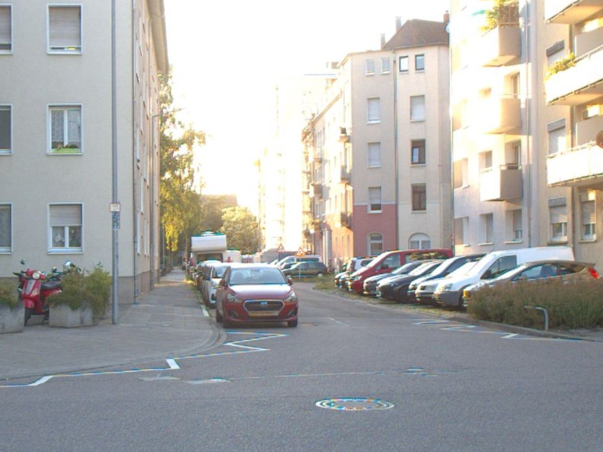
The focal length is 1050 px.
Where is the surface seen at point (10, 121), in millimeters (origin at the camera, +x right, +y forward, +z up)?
(-9602, 33988, 3316)

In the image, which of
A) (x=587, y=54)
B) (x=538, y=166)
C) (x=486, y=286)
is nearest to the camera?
(x=486, y=286)

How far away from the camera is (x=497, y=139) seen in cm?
4771

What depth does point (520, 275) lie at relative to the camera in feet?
101

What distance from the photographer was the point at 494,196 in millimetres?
45051

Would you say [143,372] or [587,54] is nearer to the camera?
[143,372]

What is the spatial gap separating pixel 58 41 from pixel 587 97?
1777 cm

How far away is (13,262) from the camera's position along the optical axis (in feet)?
110

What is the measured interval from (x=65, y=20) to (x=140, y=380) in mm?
21759

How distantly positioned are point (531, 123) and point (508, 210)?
177 inches

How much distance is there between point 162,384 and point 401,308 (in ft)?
80.7

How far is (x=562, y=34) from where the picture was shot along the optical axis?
40425mm

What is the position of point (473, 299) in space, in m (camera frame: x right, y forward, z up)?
(4.42, 27.60, -1.83)

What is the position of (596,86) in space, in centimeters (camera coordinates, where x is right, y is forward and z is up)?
(933, 3439, 423)

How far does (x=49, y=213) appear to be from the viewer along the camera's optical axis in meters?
33.7

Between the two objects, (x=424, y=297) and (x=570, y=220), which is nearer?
(x=424, y=297)

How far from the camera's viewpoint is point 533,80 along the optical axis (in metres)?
43.3

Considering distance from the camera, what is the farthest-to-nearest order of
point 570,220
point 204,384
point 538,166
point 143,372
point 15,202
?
1. point 538,166
2. point 570,220
3. point 15,202
4. point 143,372
5. point 204,384

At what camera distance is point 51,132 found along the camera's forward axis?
34.1 m

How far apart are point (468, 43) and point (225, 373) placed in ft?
128

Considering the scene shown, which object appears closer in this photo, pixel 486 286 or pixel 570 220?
pixel 486 286

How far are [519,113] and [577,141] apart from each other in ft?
28.5

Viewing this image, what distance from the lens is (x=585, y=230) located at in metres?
38.8
